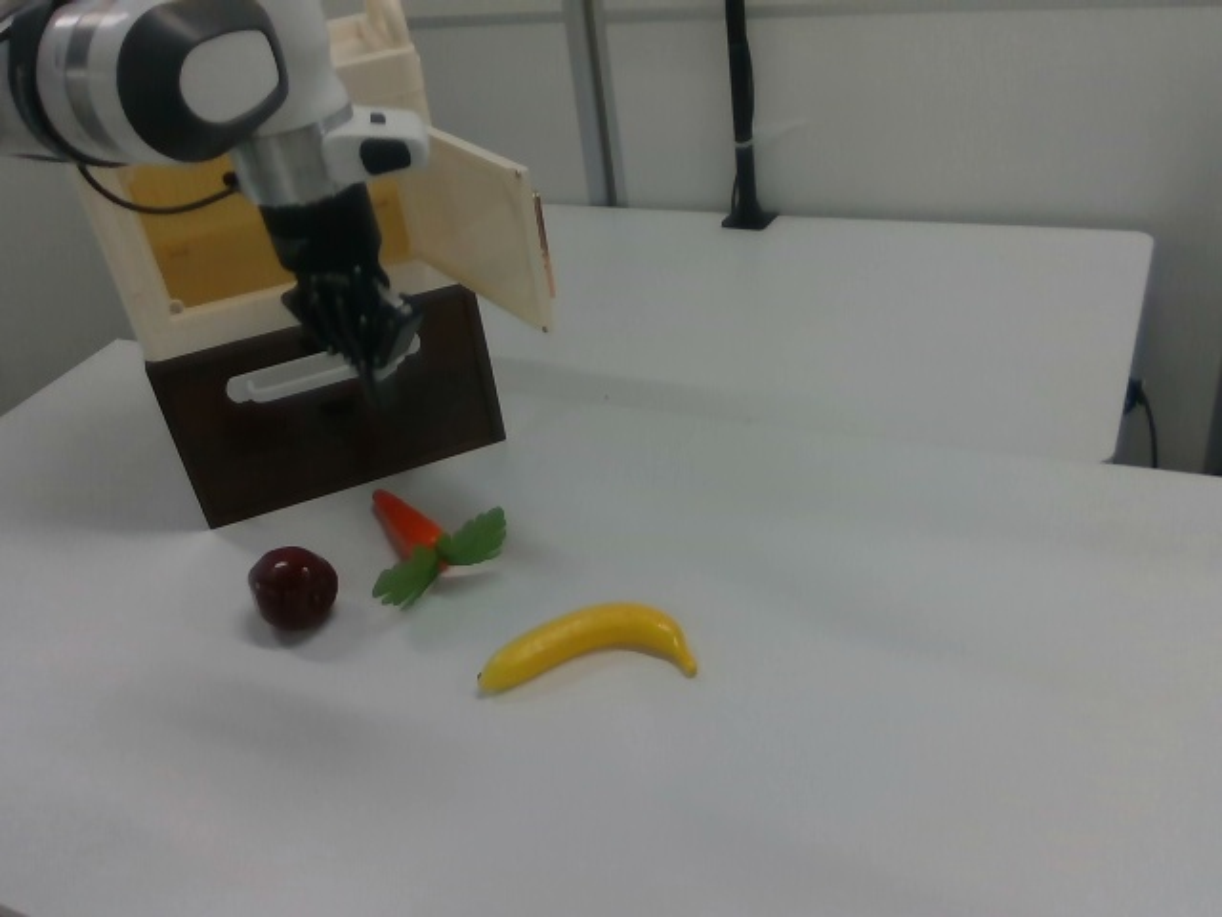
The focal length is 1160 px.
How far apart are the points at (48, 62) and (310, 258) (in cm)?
19.7
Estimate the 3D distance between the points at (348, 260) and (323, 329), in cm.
9.5
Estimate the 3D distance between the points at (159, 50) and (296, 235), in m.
0.169
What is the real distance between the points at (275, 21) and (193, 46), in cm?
7.7
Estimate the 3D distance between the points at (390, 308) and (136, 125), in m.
0.221
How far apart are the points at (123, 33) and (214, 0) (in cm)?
6.0
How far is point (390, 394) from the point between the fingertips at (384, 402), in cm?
1.7
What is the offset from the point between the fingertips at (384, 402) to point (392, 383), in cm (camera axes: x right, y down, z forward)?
0.9, -1.4, -1.6
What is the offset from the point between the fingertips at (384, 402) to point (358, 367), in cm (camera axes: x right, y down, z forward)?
-1.6, -2.5, -2.2
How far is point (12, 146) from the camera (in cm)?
69.9
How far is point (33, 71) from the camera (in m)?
0.669
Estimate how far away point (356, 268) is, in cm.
80.6
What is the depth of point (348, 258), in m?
0.801
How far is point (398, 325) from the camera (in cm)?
81.6
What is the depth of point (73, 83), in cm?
65.3
